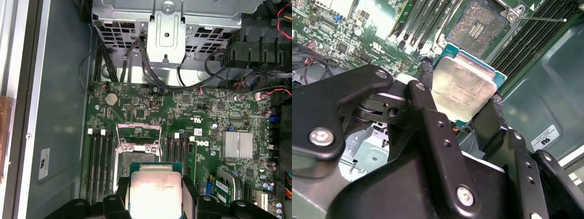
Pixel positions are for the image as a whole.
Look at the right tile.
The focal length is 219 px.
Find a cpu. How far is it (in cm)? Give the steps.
Pixel: (464, 88)
Opposite edges: (433, 70), (485, 102)
Span in pixels = sqrt((485 - 433)**2 + (102 - 70)**2) = 61 px
Real span ~ 4.2 cm
Depth = focal length * real span / span in pixels = 219 * 4.2 / 61 = 15.1 cm
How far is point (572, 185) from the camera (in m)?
0.10
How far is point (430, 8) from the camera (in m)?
0.25
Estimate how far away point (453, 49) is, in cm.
13.6
